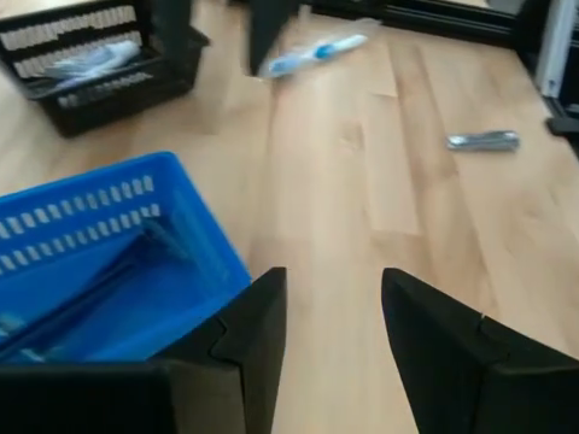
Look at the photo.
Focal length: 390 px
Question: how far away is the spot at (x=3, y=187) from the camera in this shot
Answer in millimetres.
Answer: roughly 291 mm

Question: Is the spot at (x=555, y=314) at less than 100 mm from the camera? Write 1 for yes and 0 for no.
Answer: 0

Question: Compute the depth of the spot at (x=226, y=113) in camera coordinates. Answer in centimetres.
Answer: roughly 37.6 cm

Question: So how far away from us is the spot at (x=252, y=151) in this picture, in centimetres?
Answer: roughly 35.0 cm

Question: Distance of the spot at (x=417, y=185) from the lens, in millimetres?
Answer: roughly 353 mm

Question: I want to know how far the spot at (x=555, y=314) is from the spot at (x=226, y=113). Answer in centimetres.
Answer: roughly 32.6 cm

